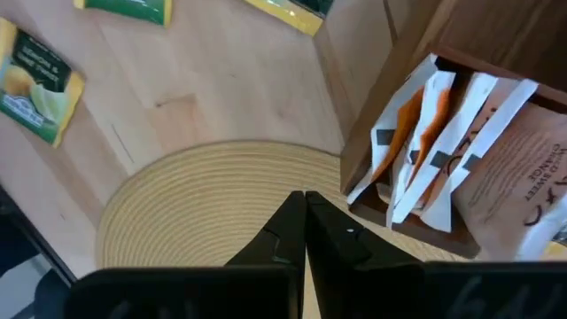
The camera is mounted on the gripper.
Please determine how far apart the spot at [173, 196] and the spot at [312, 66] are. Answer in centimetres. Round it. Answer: Straight line: 15 centimetres.
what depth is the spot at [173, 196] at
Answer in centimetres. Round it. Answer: 24 centimetres, roughly.
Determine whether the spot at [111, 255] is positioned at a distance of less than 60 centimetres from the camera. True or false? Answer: true
